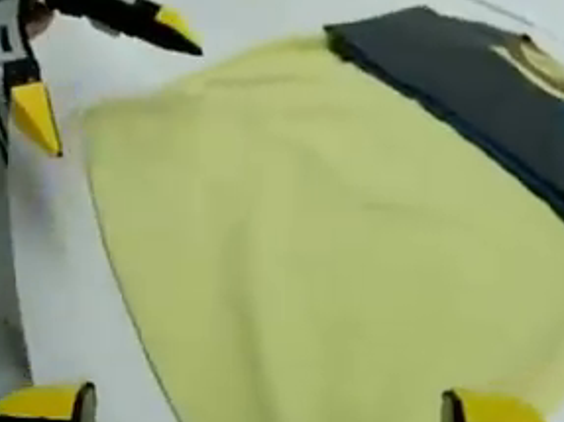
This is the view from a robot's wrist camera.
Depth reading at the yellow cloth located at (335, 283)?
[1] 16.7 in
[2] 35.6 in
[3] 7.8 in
3
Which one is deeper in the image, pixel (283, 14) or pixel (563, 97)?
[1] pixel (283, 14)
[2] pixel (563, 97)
1
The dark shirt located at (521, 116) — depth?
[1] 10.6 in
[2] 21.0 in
1
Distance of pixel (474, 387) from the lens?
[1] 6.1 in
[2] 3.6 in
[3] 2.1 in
1
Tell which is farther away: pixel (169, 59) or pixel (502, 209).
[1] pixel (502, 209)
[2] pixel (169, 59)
2
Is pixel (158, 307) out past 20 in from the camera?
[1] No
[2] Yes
1
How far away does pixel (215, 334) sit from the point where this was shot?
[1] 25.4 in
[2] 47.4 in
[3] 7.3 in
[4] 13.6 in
3
